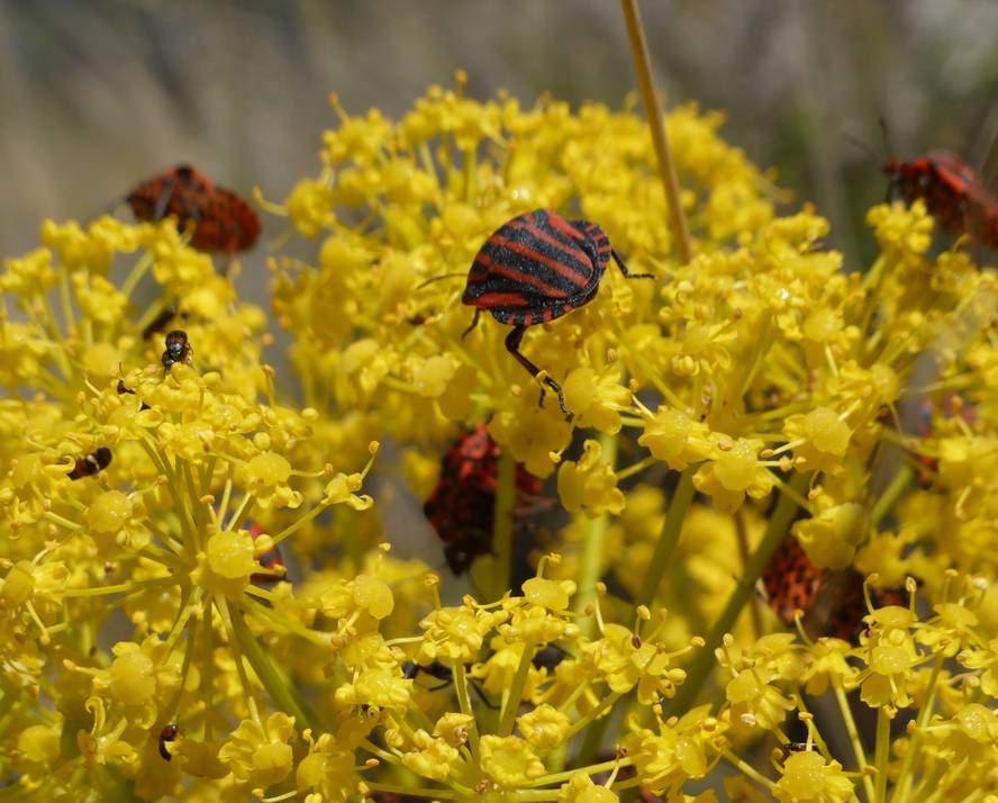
Query: distance the sunlit yellow blossom at x=589, y=484 and the yellow flower at x=818, y=440
Result: 0.6 in
